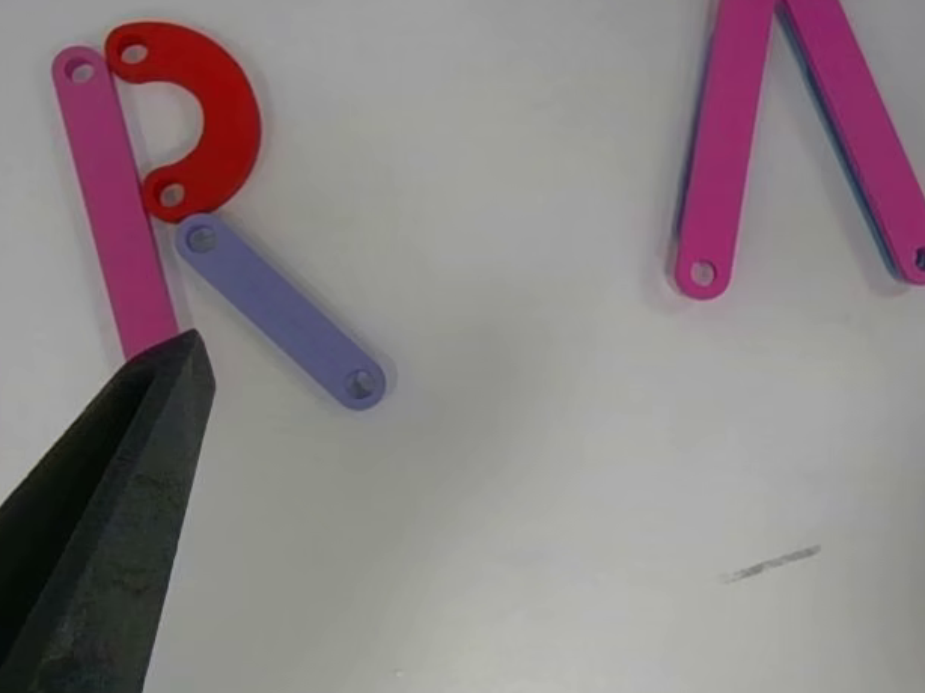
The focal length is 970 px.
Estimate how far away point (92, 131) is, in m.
0.32
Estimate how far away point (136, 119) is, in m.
0.33
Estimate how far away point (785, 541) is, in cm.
34.8
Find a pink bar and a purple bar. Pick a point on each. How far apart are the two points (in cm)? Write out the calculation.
Pink bar: pixel (110, 192), depth ≈ 32.2 cm
Purple bar: pixel (276, 311), depth ≈ 32.5 cm
Offset across the image ≈ 6.7 cm
Depth offset = 32.5 - 32.2 = 0.3 cm
Distance = sqrt(offset across the image^2 + depth offset^2) = sqrt(6.7^2 + 0.3^2) = 6.7 cm
